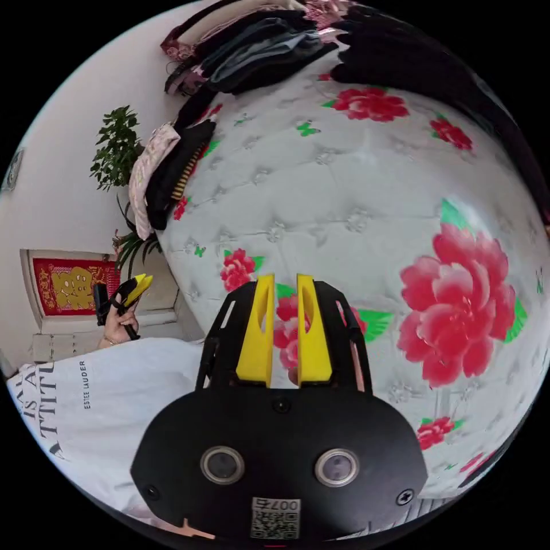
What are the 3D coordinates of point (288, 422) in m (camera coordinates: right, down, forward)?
(0.004, 0.044, 0.038)

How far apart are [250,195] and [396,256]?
277 mm

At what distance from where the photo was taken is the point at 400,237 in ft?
0.537

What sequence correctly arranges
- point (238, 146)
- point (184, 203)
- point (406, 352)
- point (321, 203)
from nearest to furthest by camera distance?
point (406, 352), point (321, 203), point (238, 146), point (184, 203)

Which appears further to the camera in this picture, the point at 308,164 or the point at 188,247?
the point at 188,247

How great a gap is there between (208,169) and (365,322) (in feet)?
1.769

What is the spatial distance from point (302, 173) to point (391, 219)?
16.2 cm

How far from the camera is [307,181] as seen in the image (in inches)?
9.17

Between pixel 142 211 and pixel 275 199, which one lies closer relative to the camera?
pixel 275 199

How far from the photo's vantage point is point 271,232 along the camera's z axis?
10.46 inches

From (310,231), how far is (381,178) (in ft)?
0.446

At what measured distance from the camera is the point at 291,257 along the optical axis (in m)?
0.245

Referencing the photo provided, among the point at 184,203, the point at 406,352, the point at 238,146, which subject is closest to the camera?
the point at 406,352

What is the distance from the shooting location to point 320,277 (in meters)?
0.226

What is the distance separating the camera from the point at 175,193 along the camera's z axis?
44.0cm

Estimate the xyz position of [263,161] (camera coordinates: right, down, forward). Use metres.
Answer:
(-0.024, -0.247, 0.284)

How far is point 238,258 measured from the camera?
30.0cm

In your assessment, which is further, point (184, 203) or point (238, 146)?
point (184, 203)

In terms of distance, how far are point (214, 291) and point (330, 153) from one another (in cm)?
34.8

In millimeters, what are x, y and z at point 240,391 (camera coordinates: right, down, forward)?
(-12, 39, 48)

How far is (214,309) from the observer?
33.1 cm

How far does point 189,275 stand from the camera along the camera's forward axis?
0.390 m

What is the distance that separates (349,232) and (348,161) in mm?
125
